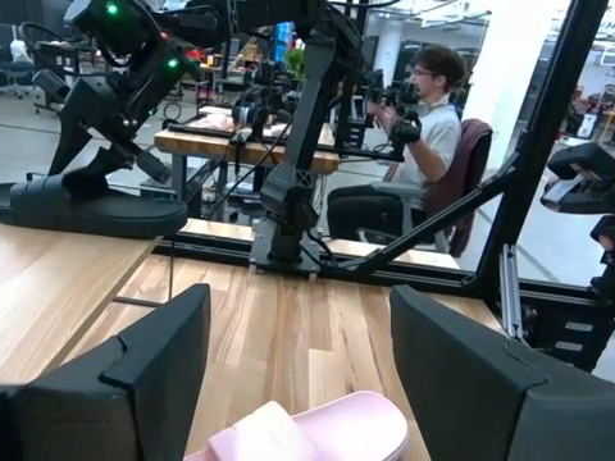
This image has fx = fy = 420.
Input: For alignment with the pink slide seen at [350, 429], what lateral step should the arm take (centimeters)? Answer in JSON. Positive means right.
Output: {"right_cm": 7.0}
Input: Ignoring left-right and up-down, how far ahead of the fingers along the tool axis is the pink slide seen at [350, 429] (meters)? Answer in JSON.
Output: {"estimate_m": 0.224}
